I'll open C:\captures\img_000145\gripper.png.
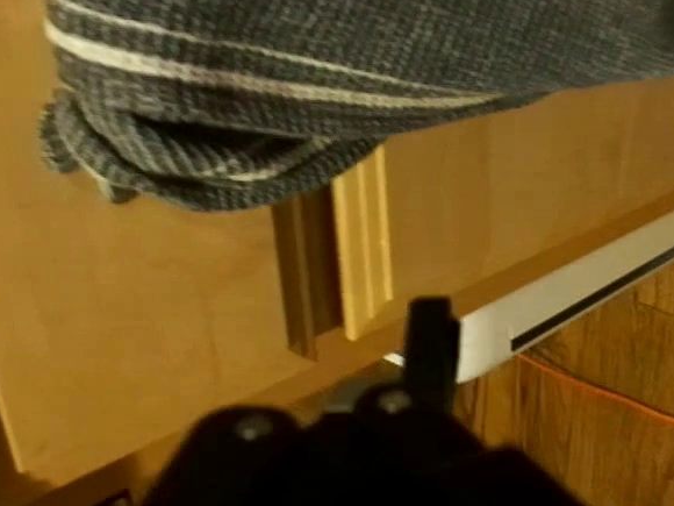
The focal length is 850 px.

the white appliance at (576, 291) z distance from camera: 83.6 cm.
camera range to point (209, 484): 10.4 cm.
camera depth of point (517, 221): 43.7 cm.
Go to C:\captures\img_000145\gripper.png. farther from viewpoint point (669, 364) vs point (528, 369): Point (528, 369).
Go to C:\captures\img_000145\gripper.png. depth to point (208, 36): 24.6 cm.
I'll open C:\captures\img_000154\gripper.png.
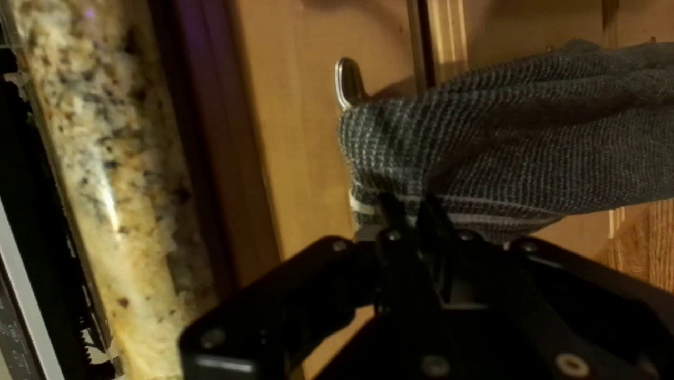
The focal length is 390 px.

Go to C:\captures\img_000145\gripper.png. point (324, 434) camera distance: 12.2 cm.
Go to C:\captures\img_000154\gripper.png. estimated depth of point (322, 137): 18.1 cm.
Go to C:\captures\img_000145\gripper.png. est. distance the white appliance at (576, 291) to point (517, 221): 42.9 cm.
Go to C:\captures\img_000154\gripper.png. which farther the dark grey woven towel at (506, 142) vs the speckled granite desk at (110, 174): The dark grey woven towel.
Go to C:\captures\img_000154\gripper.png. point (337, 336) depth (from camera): 19.2 cm.
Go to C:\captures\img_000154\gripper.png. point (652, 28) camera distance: 50.5 cm.
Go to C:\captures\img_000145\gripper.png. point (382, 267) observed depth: 38.6 cm.
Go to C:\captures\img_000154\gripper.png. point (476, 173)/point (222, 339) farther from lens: Point (476, 173).
